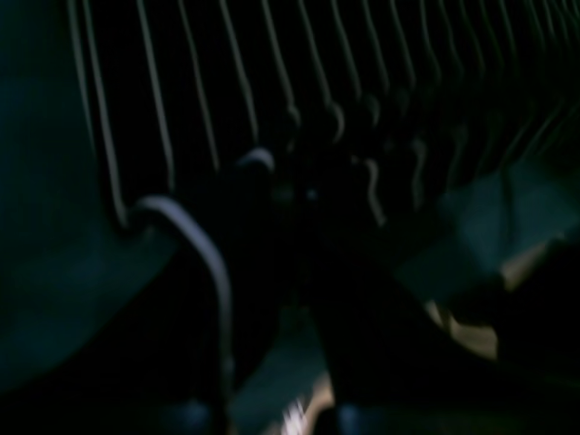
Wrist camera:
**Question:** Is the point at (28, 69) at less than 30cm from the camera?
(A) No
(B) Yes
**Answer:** (B)

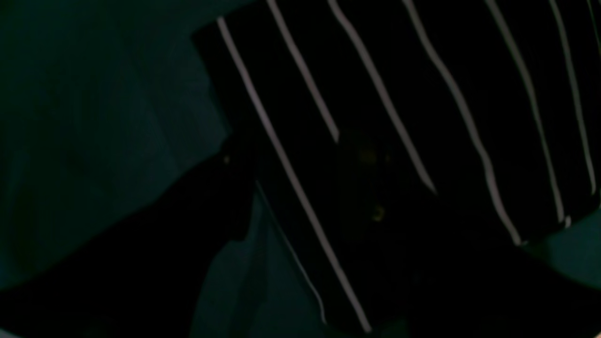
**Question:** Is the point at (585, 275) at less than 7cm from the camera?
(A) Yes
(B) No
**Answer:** (B)

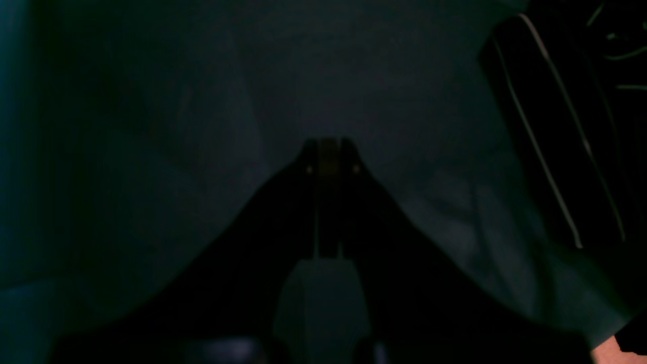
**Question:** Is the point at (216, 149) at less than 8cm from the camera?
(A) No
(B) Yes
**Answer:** (A)

